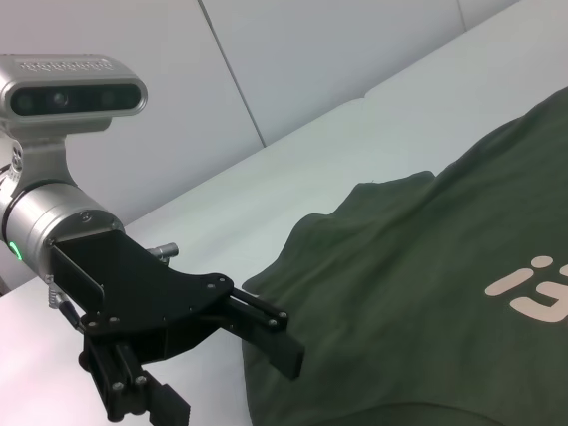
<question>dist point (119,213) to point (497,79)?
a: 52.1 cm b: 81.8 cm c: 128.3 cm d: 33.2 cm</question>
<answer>a</answer>
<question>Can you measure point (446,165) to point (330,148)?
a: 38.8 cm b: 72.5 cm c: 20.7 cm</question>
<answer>c</answer>
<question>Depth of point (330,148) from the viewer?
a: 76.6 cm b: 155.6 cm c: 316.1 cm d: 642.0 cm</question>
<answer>a</answer>
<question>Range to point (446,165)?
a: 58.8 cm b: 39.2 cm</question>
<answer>a</answer>
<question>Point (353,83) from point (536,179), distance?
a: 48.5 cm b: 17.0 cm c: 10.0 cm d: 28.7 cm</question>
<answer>a</answer>
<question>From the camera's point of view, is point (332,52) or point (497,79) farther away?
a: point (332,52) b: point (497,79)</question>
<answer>a</answer>
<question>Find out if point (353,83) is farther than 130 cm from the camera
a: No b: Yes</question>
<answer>a</answer>
